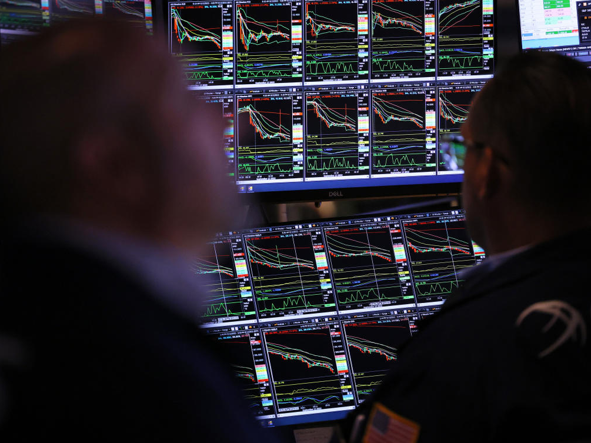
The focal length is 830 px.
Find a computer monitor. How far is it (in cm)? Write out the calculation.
Position in the image: (327, 304)
Edges: (223, 354), (469, 238)
Size in pixels = sqrt((469 - 223)**2 + (354 - 238)**2) = 272 px
Actual size ~ 36.0 cm
Distance = focal length * actual size / size in pixels = 830 * 36.0 / 272 = 109.9 cm
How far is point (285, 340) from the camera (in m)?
1.09
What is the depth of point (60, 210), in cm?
60.4
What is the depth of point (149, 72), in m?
0.62
